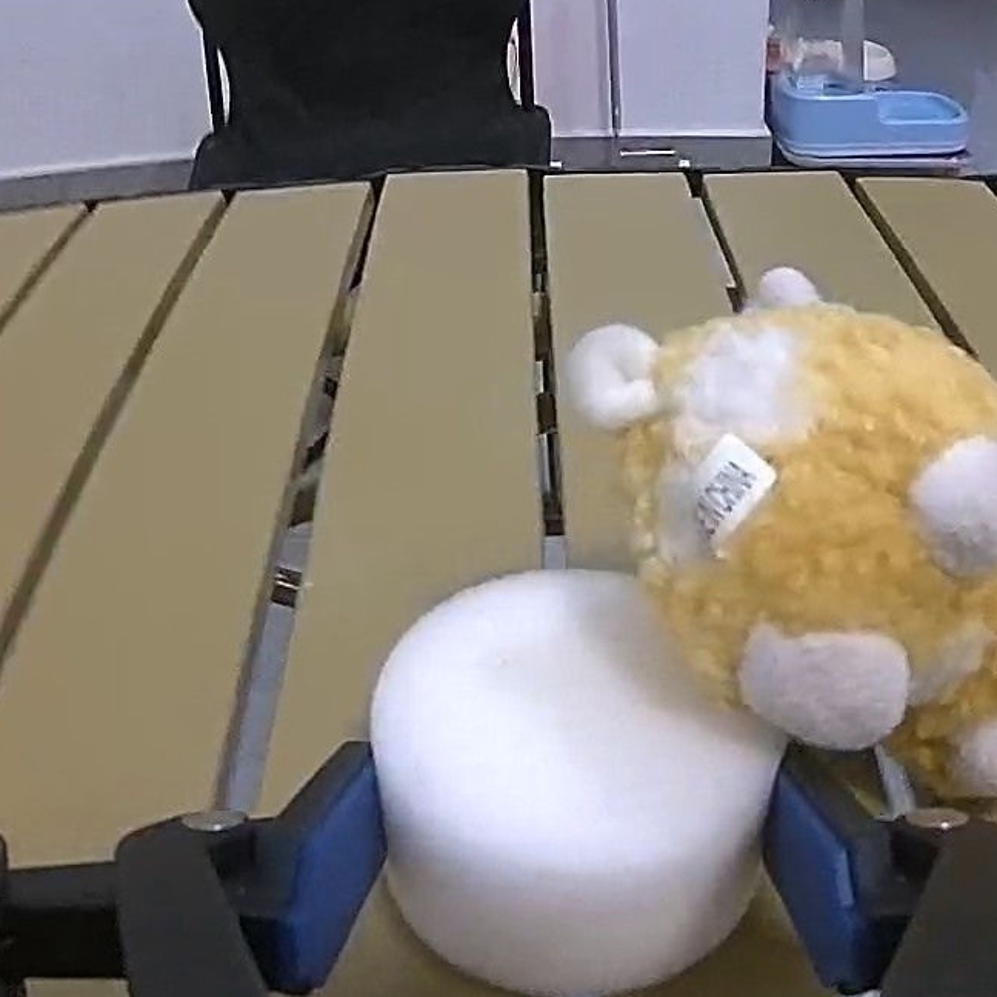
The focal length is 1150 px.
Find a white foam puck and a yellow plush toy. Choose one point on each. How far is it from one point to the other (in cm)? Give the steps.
White foam puck: pixel (571, 805), depth ~ 12.6 cm
Yellow plush toy: pixel (879, 548), depth ~ 13.3 cm
Gap in the image plane ~ 4.6 cm
Depth gap = 13.3 - 12.6 = 0.7 cm
Distance = sqrt(gap in the image plane**2 + depth gap**2) = sqrt(4.6**2 + 0.7**2) = 4.7 cm
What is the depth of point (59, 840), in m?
0.181
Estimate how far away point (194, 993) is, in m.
0.073
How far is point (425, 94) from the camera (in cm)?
108.6
